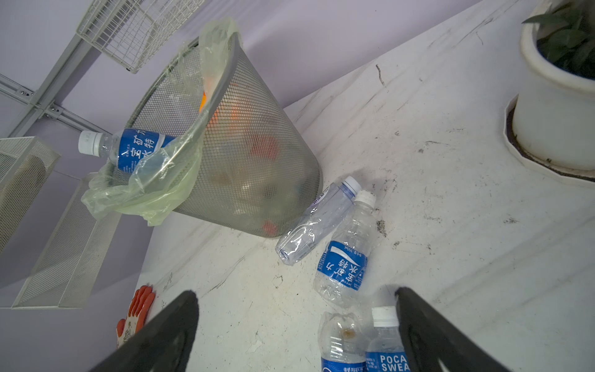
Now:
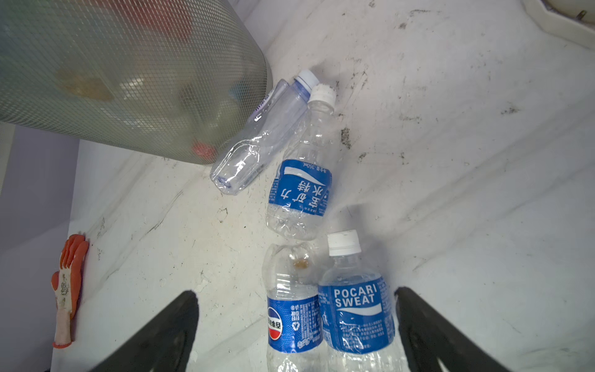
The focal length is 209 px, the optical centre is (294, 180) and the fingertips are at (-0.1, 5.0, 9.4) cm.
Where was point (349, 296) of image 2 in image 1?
[393, 362]
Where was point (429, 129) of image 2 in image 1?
[449, 228]
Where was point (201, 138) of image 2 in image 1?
[271, 219]
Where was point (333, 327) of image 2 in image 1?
out of view
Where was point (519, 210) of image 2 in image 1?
[531, 303]
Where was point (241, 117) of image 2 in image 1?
[299, 205]
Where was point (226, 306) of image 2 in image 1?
[277, 368]
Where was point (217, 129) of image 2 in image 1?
[282, 213]
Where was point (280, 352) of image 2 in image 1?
out of view
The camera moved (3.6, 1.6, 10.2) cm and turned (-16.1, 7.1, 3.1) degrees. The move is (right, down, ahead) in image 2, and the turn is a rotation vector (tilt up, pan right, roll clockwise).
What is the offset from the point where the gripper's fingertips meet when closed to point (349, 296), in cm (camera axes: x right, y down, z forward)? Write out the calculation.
In image 1: (393, 362)
Lens distortion: small, but non-square pixels can throw off triangulation
Depth: about 17.5 cm
Right of the camera: about 4.7 cm
Down from the camera: about 9.1 cm
Offset = (right, down, depth) - fingertips = (4.7, 9.1, 17.5) - (-0.1, 5.0, 9.4) = (4.8, 4.1, 8.1) cm
Between the fingers? no
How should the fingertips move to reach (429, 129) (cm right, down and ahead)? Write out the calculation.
In image 1: (449, 228)
Lens distortion: small, but non-square pixels can throw off triangulation
Depth: about 22.3 cm
Right of the camera: about 14.5 cm
Down from the camera: about -5.1 cm
Offset = (right, down, depth) - fingertips = (14.5, -5.1, 22.3) - (-0.1, 5.0, 9.4) = (14.6, -10.1, 12.9) cm
Between the fingers? no
